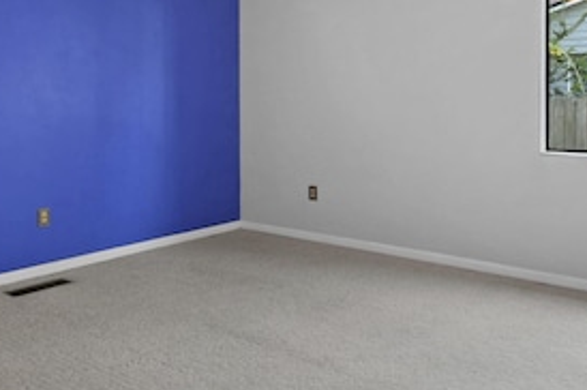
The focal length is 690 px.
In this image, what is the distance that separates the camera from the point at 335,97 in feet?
17.2

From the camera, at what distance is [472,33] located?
14.8 ft

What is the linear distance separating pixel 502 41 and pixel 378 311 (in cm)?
191

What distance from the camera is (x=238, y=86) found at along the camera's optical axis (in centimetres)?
582

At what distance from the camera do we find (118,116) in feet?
15.8

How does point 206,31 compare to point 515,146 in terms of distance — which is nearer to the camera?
point 515,146

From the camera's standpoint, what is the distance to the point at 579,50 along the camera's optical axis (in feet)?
14.1

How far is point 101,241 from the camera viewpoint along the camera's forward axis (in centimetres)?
479

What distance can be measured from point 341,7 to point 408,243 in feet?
5.89

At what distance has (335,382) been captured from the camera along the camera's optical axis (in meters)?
2.87

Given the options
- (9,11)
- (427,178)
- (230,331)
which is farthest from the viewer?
(427,178)

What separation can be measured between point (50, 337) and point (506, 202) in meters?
2.87

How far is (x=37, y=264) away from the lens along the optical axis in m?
4.40

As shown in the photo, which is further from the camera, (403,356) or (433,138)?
(433,138)

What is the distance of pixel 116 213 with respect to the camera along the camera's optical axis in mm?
4877

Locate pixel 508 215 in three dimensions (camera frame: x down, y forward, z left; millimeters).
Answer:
(117, 4512, -1352)

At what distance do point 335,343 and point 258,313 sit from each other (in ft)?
1.85

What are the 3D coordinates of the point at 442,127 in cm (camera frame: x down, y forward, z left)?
(-47, 472, -99)

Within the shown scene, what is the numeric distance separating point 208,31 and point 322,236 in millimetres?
1883

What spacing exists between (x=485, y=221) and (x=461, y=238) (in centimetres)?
21

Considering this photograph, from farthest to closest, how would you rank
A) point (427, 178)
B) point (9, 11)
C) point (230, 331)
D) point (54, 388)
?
point (427, 178), point (9, 11), point (230, 331), point (54, 388)

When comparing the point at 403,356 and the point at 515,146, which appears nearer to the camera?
the point at 403,356

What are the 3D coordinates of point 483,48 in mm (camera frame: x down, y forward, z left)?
(-953, 4481, -1209)
